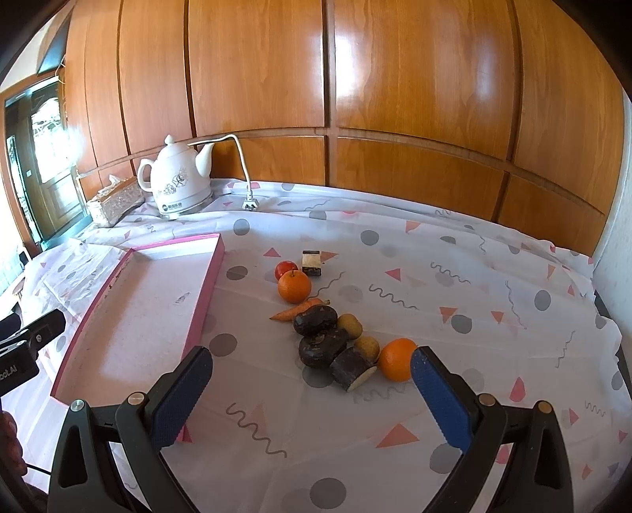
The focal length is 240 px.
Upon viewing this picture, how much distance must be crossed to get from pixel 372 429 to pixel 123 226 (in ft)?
2.280

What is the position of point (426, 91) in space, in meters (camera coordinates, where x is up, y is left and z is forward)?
(0.344, -0.218, 0.319)

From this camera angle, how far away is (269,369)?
0.221 m

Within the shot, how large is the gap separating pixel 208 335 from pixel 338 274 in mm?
189

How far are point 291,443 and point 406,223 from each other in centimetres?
35.8

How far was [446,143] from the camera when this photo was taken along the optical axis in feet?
1.225

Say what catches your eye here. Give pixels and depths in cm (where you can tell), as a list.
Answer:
- carrot [297, 310]
- dark cut roll [354, 369]: 19.1 cm
- layered cake square [312, 263]: 31.6 cm
- small red tomato [285, 269]: 31.2 cm

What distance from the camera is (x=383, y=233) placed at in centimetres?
39.1

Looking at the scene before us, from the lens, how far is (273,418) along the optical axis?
0.182m

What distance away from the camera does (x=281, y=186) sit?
20.81 inches

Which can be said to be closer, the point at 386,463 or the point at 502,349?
the point at 386,463

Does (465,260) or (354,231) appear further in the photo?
(354,231)

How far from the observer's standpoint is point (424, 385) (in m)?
0.089

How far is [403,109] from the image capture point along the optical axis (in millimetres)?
361

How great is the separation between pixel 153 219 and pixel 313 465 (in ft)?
2.015

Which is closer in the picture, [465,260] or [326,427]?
[326,427]

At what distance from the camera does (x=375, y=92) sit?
1.169 feet

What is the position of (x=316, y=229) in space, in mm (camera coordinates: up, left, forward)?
(77, -10, 407)
